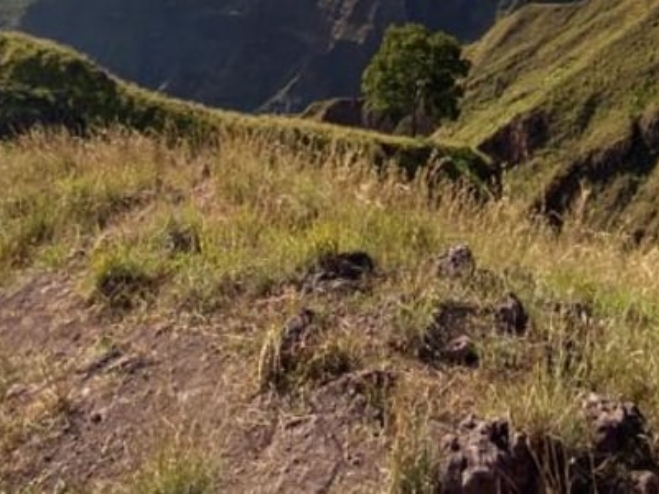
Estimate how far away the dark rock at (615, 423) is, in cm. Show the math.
Endpoints: (588, 424), (646, 424)
True size ≈ 20.0 cm
Size in pixels = 646 - 588 = 58 px
Focal length ≈ 1230 px
Depth = focal length · true size / size in pixels = 1230 · 20.0 / 58 = 424.1 cm
